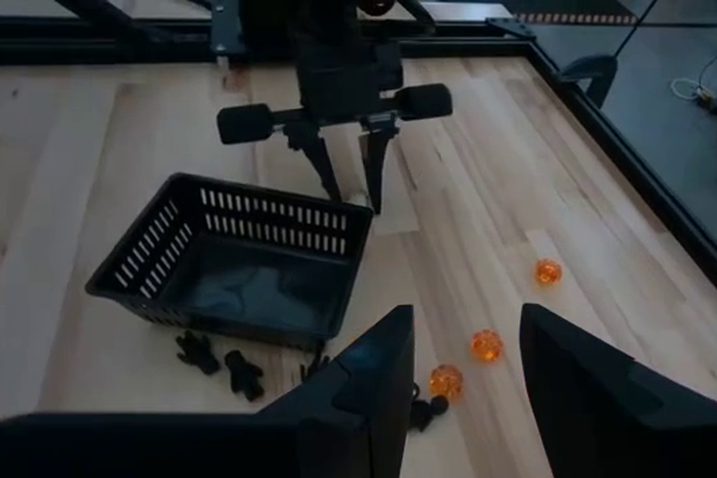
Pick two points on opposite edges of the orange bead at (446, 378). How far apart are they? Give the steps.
Actual size ≈ 2.3 cm
Edges: (446, 364), (446, 398)
Apparent size = 398 - 364 = 34 px
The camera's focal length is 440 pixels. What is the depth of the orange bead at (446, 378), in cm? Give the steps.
Depth = focal length × actual size / apparent size = 440 × 2.3 / 34 = 29.8 cm
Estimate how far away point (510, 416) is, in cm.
30.0
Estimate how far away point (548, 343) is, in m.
0.086
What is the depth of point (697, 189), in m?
1.881
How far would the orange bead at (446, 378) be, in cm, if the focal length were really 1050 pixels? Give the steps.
Depth = focal length × actual size / apparent size = 1050 × 2.3 / 34 = 71.0 cm
